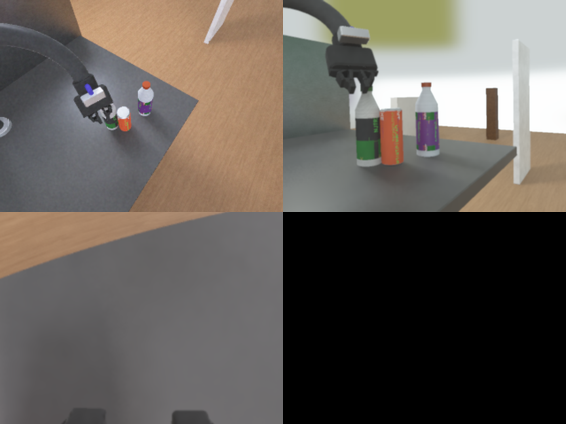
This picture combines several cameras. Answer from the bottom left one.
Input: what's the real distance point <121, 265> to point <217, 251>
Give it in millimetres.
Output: 96 mm
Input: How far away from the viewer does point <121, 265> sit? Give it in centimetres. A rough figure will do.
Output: 35 cm
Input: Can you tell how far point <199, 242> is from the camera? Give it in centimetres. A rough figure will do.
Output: 36 cm
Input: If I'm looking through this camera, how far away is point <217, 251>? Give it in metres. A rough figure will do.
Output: 0.36 m
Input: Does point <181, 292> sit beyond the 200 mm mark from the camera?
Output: Yes
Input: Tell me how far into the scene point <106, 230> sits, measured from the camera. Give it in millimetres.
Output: 1178 mm
